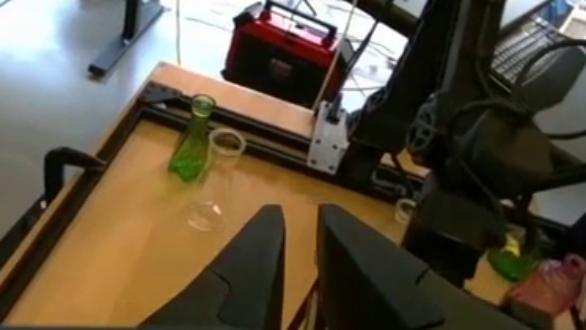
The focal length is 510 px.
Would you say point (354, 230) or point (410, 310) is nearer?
point (410, 310)

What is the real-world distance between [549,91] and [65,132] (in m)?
1.623

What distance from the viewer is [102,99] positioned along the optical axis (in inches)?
82.60

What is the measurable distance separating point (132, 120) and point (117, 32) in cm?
191.3

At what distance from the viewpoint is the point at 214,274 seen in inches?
2.86

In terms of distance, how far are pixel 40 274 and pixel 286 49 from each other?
1.648 m

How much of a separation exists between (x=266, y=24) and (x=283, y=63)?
18.7 centimetres

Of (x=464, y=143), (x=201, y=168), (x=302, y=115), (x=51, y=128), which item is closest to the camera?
(x=464, y=143)

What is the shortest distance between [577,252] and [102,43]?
220.2 cm

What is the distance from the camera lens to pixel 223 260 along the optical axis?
0.078m

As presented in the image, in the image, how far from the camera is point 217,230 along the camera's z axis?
2.315 ft

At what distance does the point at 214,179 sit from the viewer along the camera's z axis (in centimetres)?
77.0

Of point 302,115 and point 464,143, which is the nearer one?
point 464,143

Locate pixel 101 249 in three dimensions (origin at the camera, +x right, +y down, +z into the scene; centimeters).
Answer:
(-24.1, 10.5, 62.6)

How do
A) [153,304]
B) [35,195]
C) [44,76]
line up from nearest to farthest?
[153,304], [35,195], [44,76]

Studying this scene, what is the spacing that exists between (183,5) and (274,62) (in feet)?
3.472

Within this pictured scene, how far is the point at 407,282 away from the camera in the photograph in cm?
7.3

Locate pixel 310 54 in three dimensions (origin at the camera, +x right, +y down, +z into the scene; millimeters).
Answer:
(67, -448, 2045)

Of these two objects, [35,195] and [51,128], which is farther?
[51,128]

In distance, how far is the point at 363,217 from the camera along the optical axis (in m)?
0.812

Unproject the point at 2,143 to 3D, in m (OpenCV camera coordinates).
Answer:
(-1.062, -0.076, 1.767)

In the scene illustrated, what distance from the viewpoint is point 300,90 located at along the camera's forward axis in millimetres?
2150

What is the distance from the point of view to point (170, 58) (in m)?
2.463
